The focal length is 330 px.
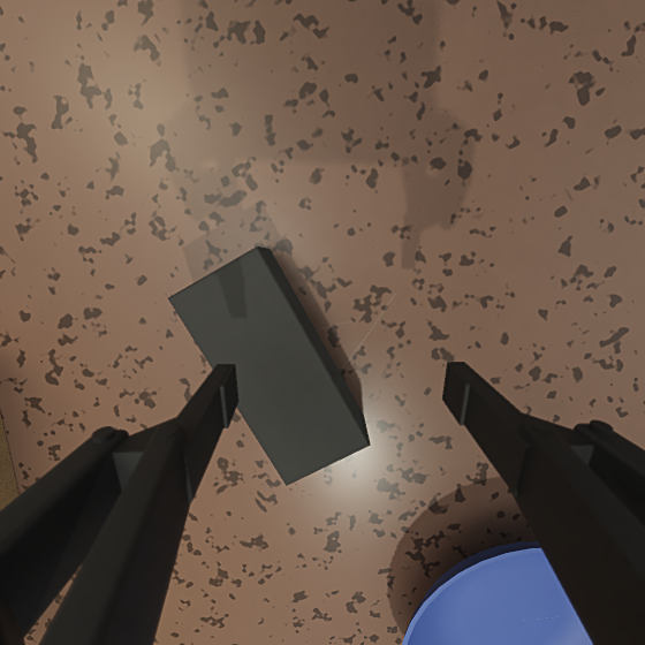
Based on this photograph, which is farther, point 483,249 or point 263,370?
point 483,249

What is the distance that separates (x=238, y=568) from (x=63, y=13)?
34.0cm

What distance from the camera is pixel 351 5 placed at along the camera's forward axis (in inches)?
6.41

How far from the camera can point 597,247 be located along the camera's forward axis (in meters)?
0.18

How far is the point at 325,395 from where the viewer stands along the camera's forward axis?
0.16 m

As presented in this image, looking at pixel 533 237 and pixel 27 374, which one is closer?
pixel 533 237

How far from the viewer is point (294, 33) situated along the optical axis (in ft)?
0.54

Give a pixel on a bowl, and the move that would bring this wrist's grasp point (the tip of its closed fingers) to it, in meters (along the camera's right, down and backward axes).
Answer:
[498, 602], offset (0.112, 0.167, -0.097)

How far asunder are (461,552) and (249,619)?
0.514ft

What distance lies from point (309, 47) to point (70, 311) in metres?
0.20

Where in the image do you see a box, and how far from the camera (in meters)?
(274, 364), 0.161 meters

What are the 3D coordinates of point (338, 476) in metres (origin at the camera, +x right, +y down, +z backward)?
(0.010, 0.099, -0.211)

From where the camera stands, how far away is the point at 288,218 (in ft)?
0.60

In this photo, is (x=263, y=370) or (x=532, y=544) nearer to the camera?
(x=263, y=370)

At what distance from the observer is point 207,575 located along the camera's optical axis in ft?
0.74

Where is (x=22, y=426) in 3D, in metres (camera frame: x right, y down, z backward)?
(-0.192, 0.067, -0.209)

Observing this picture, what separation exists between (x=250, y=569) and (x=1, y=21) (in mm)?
348

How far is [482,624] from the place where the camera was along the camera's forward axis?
0.23 meters

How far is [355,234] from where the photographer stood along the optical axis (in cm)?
18.3
